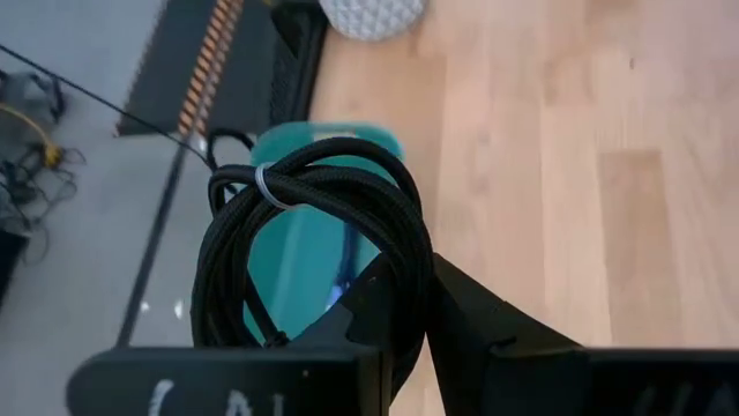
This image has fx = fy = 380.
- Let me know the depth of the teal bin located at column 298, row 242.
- 383 mm.
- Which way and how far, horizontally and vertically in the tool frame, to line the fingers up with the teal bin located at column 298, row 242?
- Left 87 mm; down 105 mm.
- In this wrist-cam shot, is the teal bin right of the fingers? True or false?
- False.
